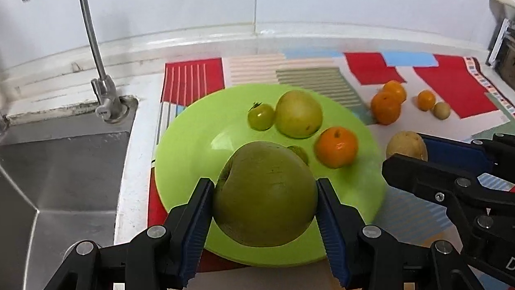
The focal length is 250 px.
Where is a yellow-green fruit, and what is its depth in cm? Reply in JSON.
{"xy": [265, 197], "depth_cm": 9.1}
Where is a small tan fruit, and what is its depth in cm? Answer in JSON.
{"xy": [406, 143], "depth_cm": 12.2}
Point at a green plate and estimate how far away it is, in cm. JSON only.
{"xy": [201, 139], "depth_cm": 25.5}
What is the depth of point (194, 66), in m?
0.363
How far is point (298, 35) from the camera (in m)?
0.401
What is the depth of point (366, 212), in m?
0.190
